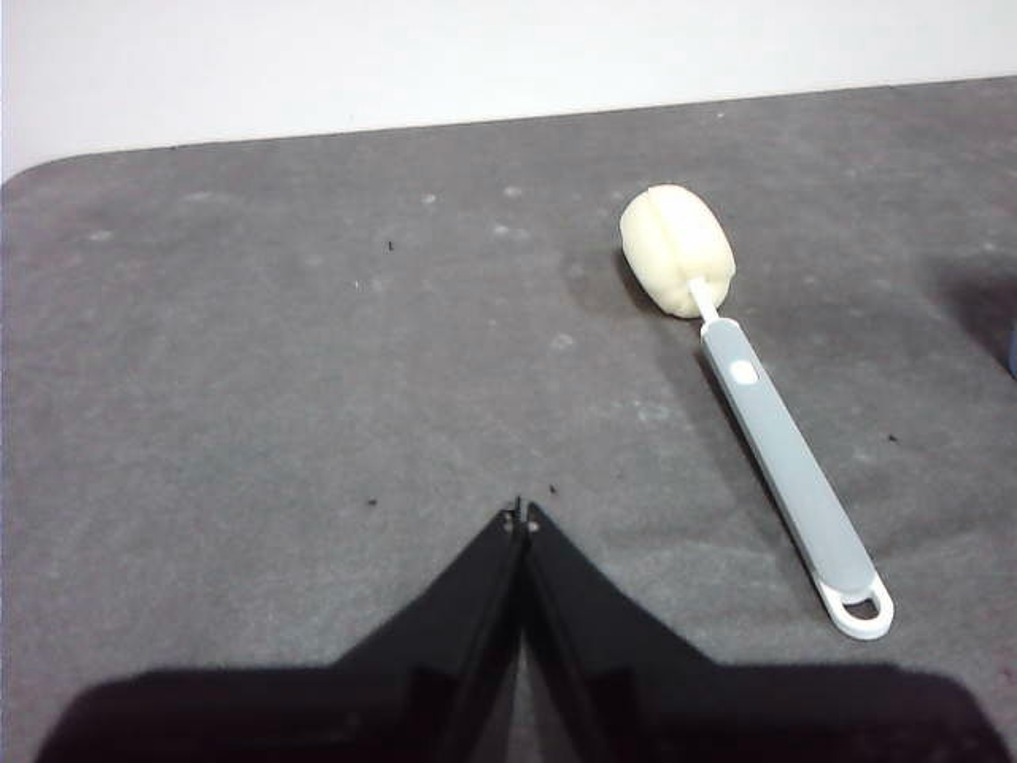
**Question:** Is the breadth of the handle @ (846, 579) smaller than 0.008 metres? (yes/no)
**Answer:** No.

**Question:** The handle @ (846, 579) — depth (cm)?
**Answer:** Looks like 23.9 centimetres.

